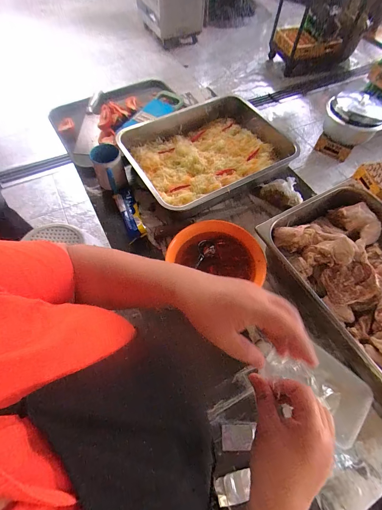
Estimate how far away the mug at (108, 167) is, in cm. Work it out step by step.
Edges: (99, 143), (115, 192)
Physical size ≈ 14.2 cm
Size in pixels = √((115 − 99)² + (192 − 143)²) = 52 px
Focal length ≈ 250 px
Depth = focal length × physical size / size in pixels = 250 × 14.2 / 52 = 68.3 cm
